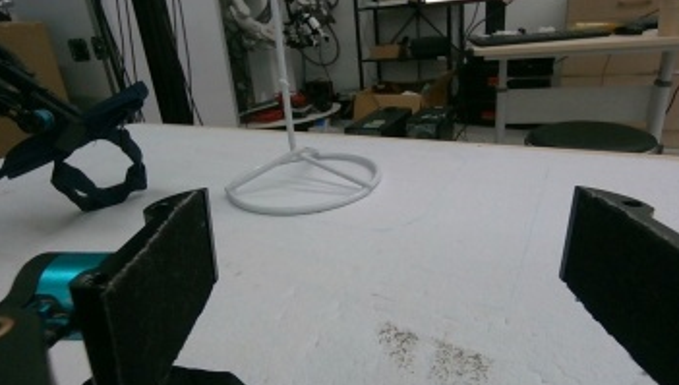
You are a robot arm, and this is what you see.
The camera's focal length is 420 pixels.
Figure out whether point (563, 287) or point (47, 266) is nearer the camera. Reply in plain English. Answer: Of point (47, 266) and point (563, 287), the camera is closer to point (47, 266).
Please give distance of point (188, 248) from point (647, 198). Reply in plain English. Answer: Measured in 3D, the distance from point (188, 248) to point (647, 198) is 31.8 cm.
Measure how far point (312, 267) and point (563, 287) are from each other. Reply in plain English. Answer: Taking depth into account, point (312, 267) and point (563, 287) are 13.5 cm apart.
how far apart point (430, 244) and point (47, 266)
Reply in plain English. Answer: Between point (430, 244) and point (47, 266), the distance is 21.7 cm.
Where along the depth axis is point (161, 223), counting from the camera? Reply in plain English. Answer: The z-distance from the camera to point (161, 223) is 7.9 cm.
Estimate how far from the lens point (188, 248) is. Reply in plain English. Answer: From the viewpoint of this photo, point (188, 248) is 8.9 cm away.
